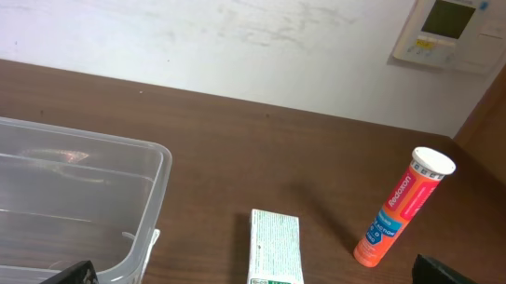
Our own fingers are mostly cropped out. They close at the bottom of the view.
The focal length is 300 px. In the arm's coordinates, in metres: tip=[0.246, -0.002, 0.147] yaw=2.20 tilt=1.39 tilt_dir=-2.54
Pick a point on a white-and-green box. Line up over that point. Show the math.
White-and-green box: at (275, 273)
Going straight down, the gripper lands: below the picture
Offset right in the picture ≈ 0.054 m
Offset up in the picture ≈ 0.100 m
Picture right, in the arm's axes = (cos(yaw), sin(yaw)) = (cos(2.20), sin(2.20)) = (-0.589, 0.808)
Picture up, in the arm's axes = (-sin(yaw), cos(yaw)) = (-0.808, -0.589)
Move = offset right × picture right + offset up × picture up = 0.054 × (-0.589, 0.808) + 0.100 × (-0.808, -0.589) = (-0.113, -0.015) m
New position = tip + move = (0.246, -0.002) + (-0.113, -0.015) = (0.133, -0.017) m
Length of the move = √((-0.113)² + (-0.015)²) = 0.114 m
Already lined up (within 0.02 m)? 0.114 ≥ 0.02, so no
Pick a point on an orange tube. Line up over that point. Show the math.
Orange tube: at (404, 207)
Going straight down, the gripper lands: below the picture
Offset right in the picture ≈ 0.164 m
Offset up in the picture ≈ 0.148 m
Picture right, in the arm's axes = (cos(yaw), sin(yaw)) = (cos(2.20), sin(2.20)) = (-0.589, 0.808)
Picture up, in the arm's axes = (-sin(yaw), cos(yaw)) = (-0.808, -0.589)
Move = offset right × picture right + offset up × picture up = 0.164 × (-0.589, 0.808) + 0.148 × (-0.808, -0.589) = (-0.216, 0.045) m
New position = tip + move = (0.246, -0.002) + (-0.216, 0.045) = (0.030, 0.043) m
Length of the move = √((-0.216)² + 0.045²) = 0.221 m
Already lined up (within 0.02 m)? 0.221 ≥ 0.02, so no
